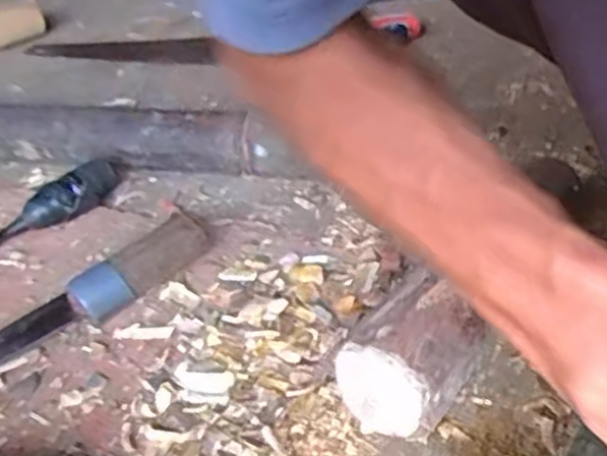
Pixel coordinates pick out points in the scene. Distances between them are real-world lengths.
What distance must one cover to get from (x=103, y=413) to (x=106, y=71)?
54.2 centimetres

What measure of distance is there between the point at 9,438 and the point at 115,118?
1.066 feet

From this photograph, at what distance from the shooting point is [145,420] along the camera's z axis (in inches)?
18.42

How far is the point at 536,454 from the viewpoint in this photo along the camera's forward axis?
1.389 feet

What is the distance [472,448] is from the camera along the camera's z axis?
43.0 cm

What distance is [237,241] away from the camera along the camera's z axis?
2.021 feet

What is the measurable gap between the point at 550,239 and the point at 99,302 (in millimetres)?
379

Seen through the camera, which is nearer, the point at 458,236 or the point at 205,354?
the point at 458,236

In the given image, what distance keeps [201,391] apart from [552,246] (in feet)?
1.003

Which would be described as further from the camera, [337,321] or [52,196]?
[52,196]

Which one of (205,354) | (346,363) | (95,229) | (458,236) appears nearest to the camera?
(458,236)

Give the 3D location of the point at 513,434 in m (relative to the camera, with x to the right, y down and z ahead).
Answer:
(0.132, 0.129, 0.438)

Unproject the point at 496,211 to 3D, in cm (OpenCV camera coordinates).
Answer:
(6.7, -0.5, 25.3)

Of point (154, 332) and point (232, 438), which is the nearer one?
point (232, 438)

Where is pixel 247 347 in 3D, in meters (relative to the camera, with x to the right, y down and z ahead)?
(-0.040, 0.086, 0.515)

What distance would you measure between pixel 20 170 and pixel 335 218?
1.115 feet

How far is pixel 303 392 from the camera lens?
46.3cm

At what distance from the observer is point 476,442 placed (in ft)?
1.425

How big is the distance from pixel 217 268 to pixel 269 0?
348mm

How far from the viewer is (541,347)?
0.238 meters

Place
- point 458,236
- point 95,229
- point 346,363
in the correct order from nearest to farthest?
point 458,236 < point 346,363 < point 95,229

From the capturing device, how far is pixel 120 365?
51.4cm

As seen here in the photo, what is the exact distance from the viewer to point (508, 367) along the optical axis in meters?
0.478
